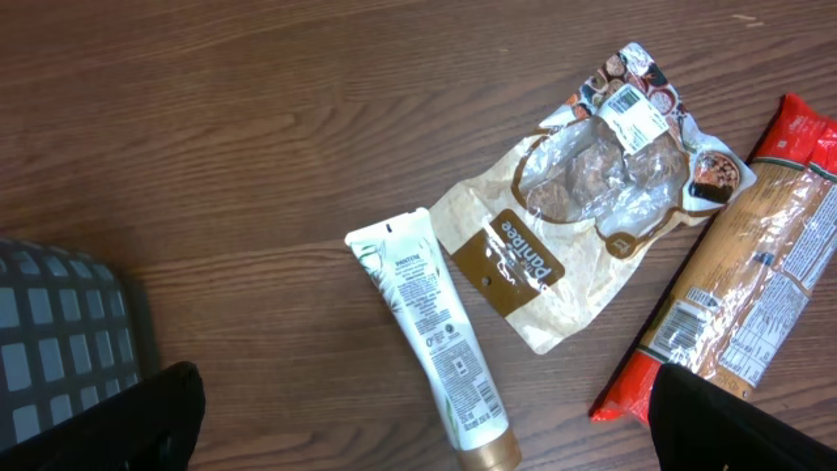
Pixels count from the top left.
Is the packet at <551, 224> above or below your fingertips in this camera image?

above

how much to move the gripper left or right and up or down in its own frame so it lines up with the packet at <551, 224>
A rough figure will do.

right: 10 cm, down: 7 cm

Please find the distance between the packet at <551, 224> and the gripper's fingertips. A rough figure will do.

27 cm

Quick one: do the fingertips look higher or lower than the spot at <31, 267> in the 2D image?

lower

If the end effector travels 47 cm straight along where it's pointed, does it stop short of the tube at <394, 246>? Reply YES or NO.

NO

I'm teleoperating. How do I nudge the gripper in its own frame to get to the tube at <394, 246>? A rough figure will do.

left: 2 cm, down: 9 cm, forward: 24 cm

